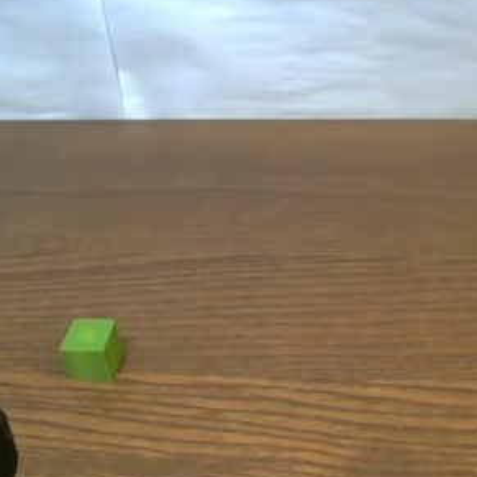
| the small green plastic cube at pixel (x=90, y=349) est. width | 3.5cm |
